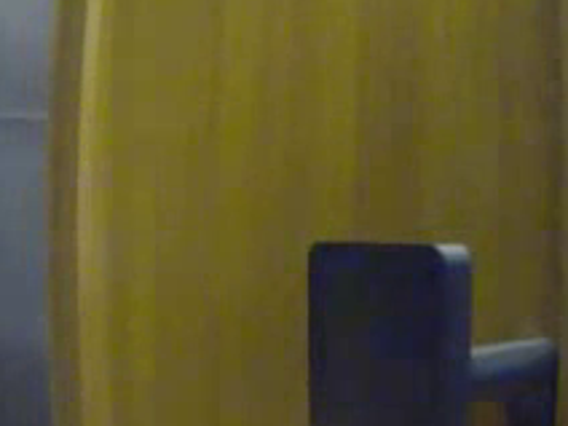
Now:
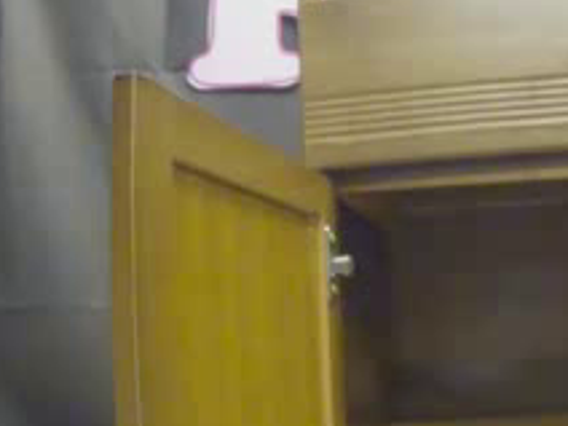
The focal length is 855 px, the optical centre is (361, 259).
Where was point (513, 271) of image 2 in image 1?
hidden
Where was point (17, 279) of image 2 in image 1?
out of view
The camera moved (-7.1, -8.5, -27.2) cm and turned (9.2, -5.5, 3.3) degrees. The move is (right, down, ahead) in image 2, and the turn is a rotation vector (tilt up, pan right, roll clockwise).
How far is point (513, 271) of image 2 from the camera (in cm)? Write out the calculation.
Same point in image 1: hidden, so can't triangulate
Estimated depth ≈ 93.8 cm
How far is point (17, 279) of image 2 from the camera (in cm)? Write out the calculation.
Same point in image 1: out of view, so can't triangulate
Estimated depth ≈ 122.0 cm
